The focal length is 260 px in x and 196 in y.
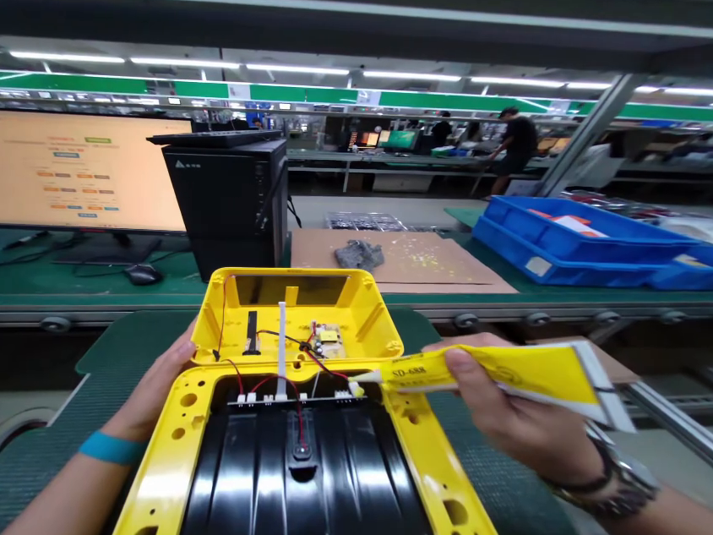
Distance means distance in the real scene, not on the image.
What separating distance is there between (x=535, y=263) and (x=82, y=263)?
3.818 feet

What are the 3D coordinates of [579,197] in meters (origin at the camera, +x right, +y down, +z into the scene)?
(1.285, -0.551, 1.827)

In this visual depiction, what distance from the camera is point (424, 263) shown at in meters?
0.755

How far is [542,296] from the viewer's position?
0.732 meters

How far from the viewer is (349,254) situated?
0.689 meters

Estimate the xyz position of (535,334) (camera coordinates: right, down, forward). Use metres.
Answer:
(0.501, 0.252, 0.891)

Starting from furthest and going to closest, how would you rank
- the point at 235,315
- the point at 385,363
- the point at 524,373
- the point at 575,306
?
1. the point at 575,306
2. the point at 235,315
3. the point at 385,363
4. the point at 524,373

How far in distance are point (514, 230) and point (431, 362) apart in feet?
2.504

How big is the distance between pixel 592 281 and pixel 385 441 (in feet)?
2.494

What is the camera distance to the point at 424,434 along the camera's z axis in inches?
9.66

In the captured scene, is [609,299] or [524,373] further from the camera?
[609,299]

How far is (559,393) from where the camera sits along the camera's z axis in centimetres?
16.3

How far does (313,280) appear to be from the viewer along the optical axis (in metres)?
0.521

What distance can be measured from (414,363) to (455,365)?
31 mm

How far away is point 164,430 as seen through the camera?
19.7 centimetres

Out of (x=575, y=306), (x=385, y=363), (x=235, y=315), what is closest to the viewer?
(x=385, y=363)

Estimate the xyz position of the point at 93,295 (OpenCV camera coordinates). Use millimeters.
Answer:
(-542, 80, 457)

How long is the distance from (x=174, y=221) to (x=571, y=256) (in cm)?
92.0

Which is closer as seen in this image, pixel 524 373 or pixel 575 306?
pixel 524 373

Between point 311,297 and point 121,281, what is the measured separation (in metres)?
0.431

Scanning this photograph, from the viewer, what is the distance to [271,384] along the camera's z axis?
0.257 m

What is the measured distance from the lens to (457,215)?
95.02 inches
